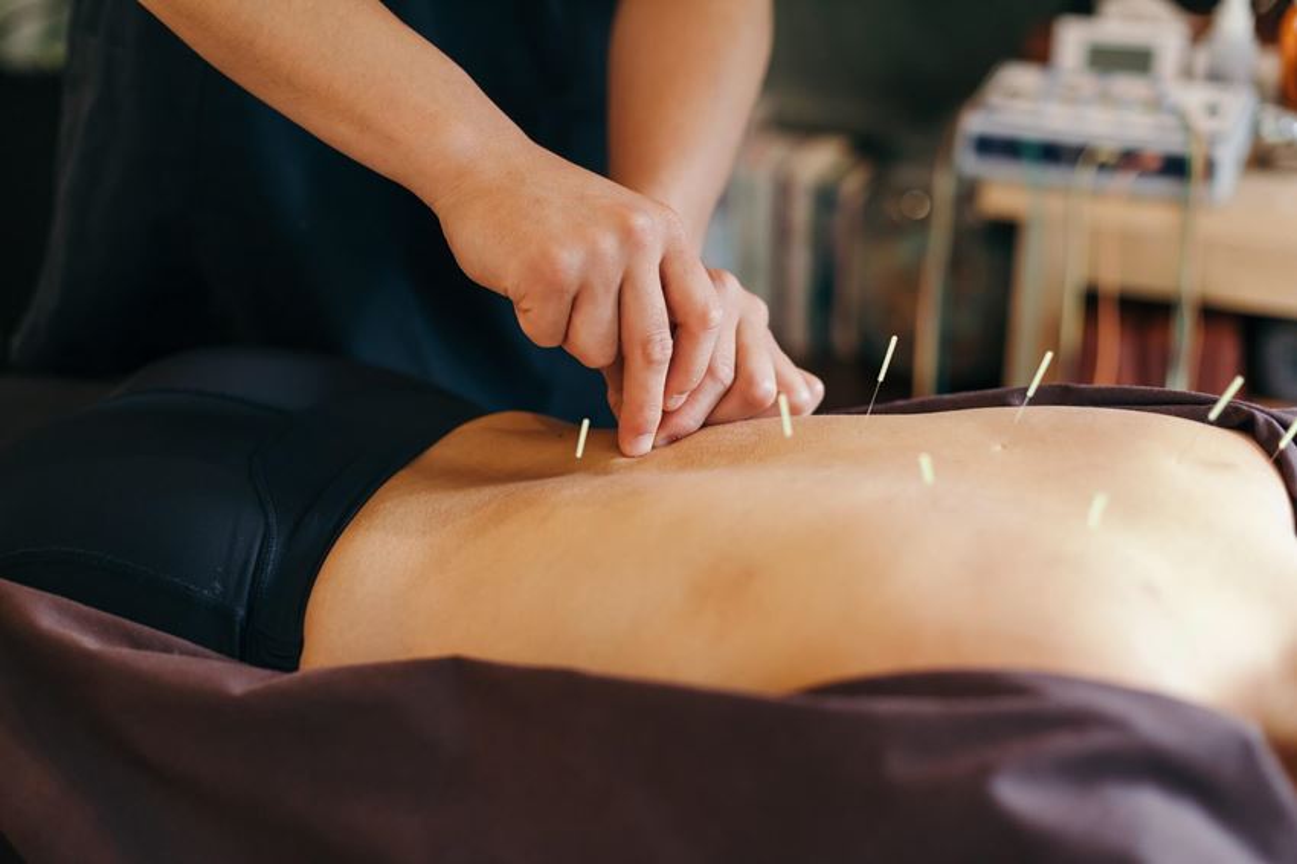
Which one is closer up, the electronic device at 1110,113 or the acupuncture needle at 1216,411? Closer: the acupuncture needle
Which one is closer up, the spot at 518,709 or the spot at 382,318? Closer: the spot at 518,709
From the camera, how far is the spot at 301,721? The spot at 301,721 sits about 82.5 cm away.
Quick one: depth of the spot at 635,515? Its depth is about 89.9 cm.
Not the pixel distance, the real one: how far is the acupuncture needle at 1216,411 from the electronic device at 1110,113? Estimated: 79.1 cm.
